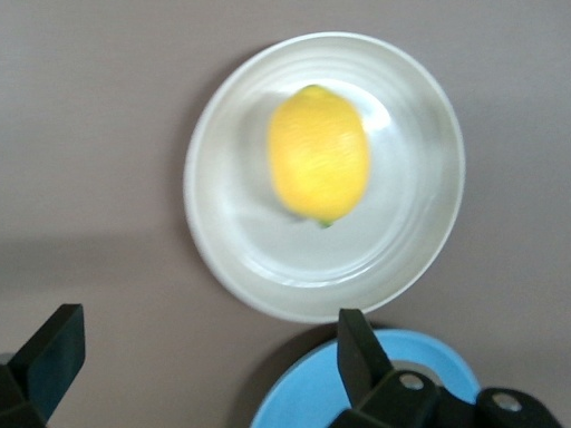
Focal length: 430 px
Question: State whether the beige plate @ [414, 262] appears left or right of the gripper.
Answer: Confirmed: right.

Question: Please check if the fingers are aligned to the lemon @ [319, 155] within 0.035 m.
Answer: no

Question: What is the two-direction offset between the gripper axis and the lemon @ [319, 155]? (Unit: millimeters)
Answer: The in-plane displacement from the gripper axis to the lemon @ [319, 155] amounts to 56 mm to the right and 61 mm up.

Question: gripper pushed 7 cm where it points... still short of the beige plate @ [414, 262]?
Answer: yes

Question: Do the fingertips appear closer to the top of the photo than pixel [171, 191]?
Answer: No.

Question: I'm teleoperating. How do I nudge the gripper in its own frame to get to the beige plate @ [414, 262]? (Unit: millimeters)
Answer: It's 139 mm to the right, 22 mm down and 150 mm forward.

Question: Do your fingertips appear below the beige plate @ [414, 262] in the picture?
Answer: Yes.

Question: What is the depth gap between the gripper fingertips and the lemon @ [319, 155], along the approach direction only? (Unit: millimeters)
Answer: Still 86 mm.

